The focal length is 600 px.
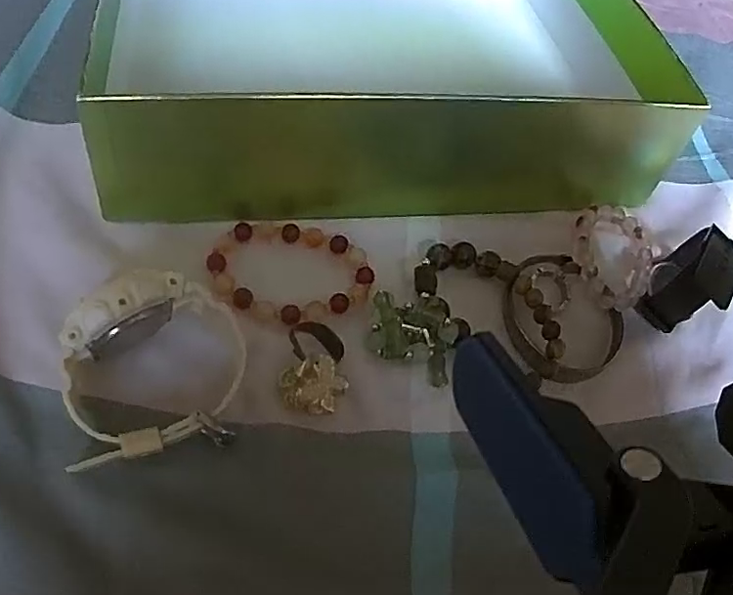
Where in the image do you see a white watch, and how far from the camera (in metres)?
(150, 361), 0.211 metres

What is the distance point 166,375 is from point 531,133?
0.552 feet

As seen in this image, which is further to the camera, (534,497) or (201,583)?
(201,583)

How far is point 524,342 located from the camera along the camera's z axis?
0.248 metres

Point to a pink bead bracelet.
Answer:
[609, 253]

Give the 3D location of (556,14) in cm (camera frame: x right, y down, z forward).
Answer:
(13.4, -17.3, 35.0)

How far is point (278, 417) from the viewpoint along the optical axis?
21.3 cm

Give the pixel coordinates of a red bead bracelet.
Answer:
(288, 269)

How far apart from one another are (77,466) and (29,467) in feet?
0.059

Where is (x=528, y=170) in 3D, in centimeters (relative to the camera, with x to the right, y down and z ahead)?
(7.2, -5.1, 25.3)

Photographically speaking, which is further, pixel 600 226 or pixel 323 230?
pixel 600 226

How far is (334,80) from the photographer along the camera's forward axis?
0.301m

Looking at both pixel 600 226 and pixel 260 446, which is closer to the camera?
pixel 260 446

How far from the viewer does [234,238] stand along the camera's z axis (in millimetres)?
243

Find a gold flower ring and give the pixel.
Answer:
(312, 377)

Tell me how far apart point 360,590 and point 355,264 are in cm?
13.0

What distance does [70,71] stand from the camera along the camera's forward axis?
0.270m

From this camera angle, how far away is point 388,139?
0.715 ft

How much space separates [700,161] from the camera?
1.090 ft

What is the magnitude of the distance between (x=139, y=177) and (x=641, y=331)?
0.232 meters

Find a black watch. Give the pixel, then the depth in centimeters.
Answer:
(693, 279), 21.4 centimeters

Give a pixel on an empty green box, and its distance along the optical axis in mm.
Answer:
(381, 155), 226 mm

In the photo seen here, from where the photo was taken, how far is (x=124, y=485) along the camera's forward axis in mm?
187
